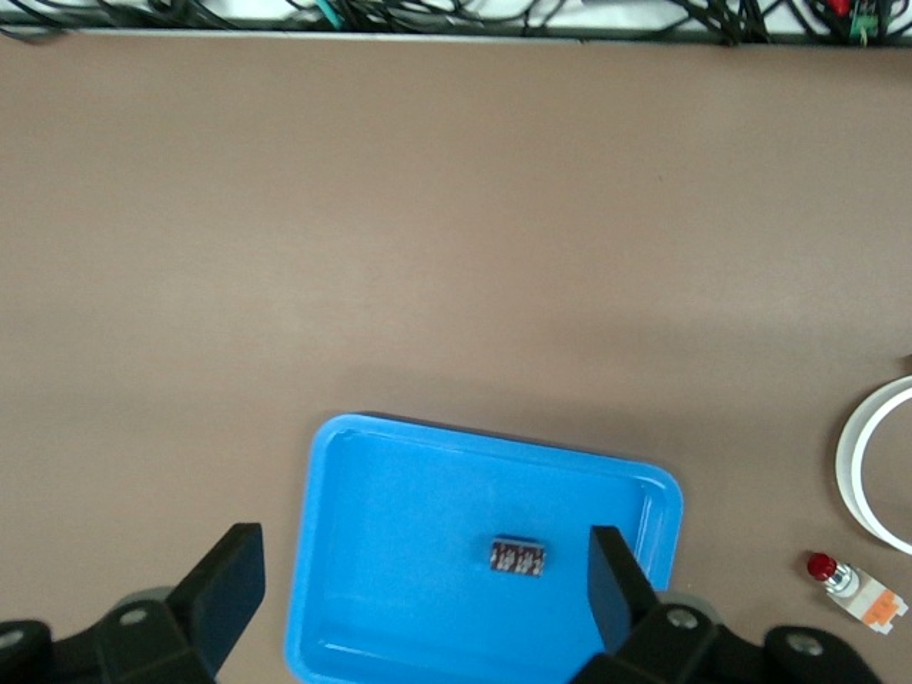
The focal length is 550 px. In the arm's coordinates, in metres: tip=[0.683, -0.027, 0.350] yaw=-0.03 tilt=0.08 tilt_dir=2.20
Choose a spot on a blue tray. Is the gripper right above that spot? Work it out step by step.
Blue tray: pixel (401, 602)
Where the gripper would land: (470, 406)
Gap right in the picture ≈ -0.070 m
Gap up in the picture ≈ -0.189 m
Picture right, in the arm's axes = (cos(yaw), sin(yaw)) = (cos(-0.03), sin(-0.03)) = (1.000, -0.030)
Picture up, in the arm's axes = (-sin(yaw), cos(yaw)) = (0.030, 1.000)
Move = gap right × picture right + gap up × picture up = -0.070 × (1.000, -0.030) + (-0.189) × (0.030, 1.000) = (-0.076, -0.187) m
New position = tip + move = (0.683, -0.027) + (-0.076, -0.187) = (0.607, -0.214) m
Distance to move = √((-0.076)² + (-0.187)²) = 0.202 m
Lined up (within 0.02 m)? 0.202 ≥ 0.02, so no
